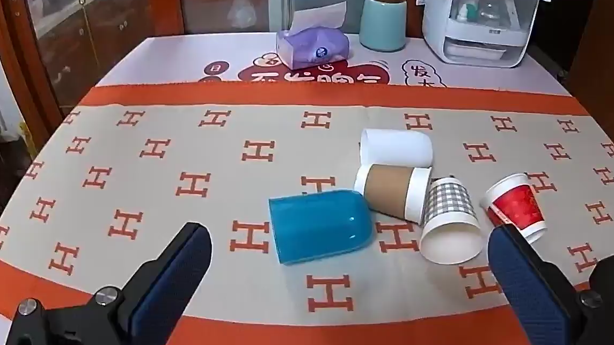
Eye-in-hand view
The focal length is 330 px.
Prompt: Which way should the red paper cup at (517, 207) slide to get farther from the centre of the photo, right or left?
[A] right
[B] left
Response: [A]

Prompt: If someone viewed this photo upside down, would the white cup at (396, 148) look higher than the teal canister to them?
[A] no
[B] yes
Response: [B]

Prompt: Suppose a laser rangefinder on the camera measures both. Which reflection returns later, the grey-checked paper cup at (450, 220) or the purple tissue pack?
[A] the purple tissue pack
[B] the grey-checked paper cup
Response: [A]

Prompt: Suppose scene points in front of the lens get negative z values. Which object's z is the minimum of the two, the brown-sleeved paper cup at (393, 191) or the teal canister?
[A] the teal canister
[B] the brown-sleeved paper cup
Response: [A]

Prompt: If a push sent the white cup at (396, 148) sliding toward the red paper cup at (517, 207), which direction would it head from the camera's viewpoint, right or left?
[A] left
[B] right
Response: [B]

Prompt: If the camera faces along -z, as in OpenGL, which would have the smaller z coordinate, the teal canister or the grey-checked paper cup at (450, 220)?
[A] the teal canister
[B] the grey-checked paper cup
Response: [A]

